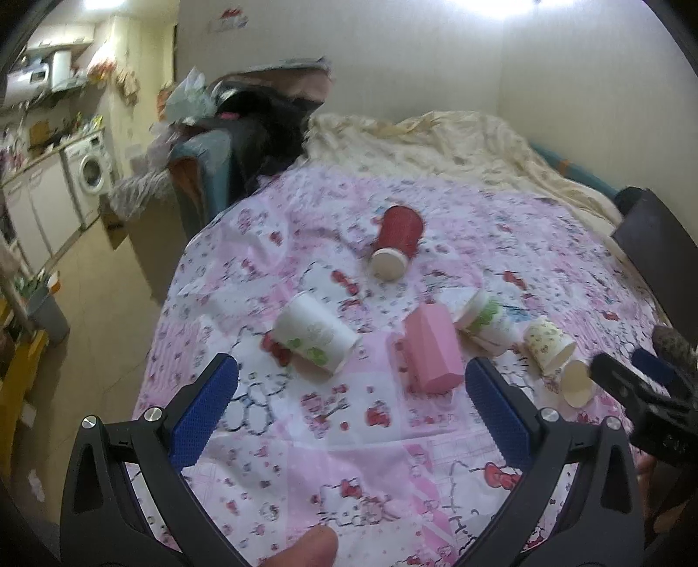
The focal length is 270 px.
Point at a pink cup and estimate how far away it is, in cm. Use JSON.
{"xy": [432, 347], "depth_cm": 28.4}
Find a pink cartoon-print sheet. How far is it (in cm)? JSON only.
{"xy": [408, 475], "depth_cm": 21.2}
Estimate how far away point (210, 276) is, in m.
0.380
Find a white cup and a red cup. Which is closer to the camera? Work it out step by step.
White cup: at (304, 327), depth ≈ 27.7 cm
Red cup: at (401, 233), depth ≈ 44.1 cm
Comparison: 27.7 < 44.1
Closer to the camera: white cup
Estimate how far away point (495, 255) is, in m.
0.517
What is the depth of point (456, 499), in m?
0.182
